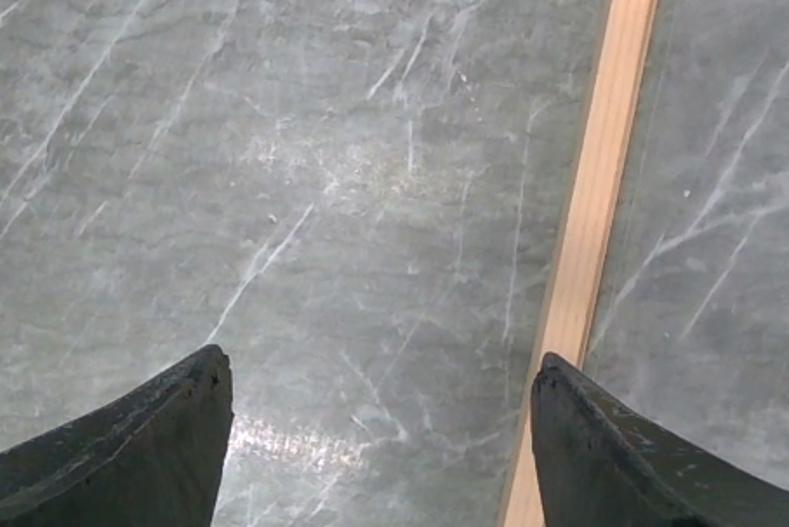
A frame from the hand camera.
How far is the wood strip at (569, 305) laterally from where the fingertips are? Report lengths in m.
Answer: 0.07 to the right
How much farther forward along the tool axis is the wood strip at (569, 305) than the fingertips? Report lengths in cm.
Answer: 9
